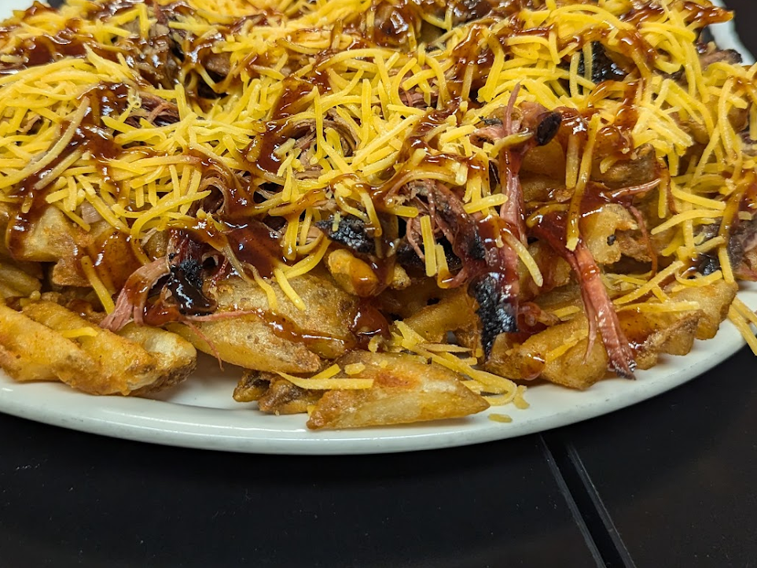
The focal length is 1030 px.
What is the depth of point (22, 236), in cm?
30.7
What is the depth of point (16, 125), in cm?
32.1
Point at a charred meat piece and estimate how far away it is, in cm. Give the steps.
Location: (474, 258)
Opposite edges: (432, 182), (514, 331)
Span in the image = sqrt((514 - 432)^2 + (331 - 182)^2) = 170 px
Actual span: about 4.8 cm
Distance from the camera = focal length * actual span / span in the image = 1030 * 4.8 / 170 = 29.1 cm
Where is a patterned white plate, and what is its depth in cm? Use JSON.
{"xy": [185, 403], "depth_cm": 29.8}
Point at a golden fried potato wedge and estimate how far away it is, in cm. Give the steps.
Location: (635, 326)
Opposite edges: (486, 369), (736, 293)
Span in the image = sqrt((736 - 486)^2 + (369 - 293)^2) = 261 px
Actual span: about 7.3 cm
Distance from the camera = focal length * actual span / span in the image = 1030 * 7.3 / 261 = 28.8 cm
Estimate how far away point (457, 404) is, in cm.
27.5
